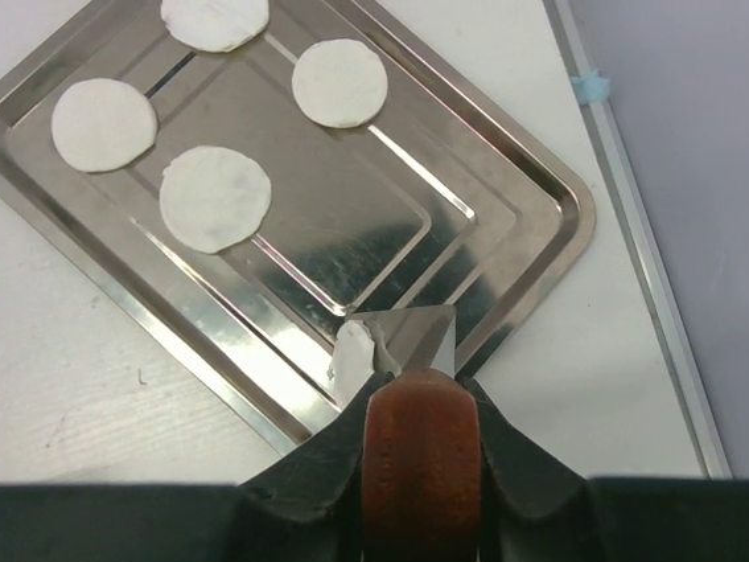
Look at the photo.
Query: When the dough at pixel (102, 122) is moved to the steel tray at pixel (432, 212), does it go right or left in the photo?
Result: Right.
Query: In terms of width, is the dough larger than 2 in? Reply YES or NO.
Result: YES.
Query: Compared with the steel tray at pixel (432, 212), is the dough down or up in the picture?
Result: Up.
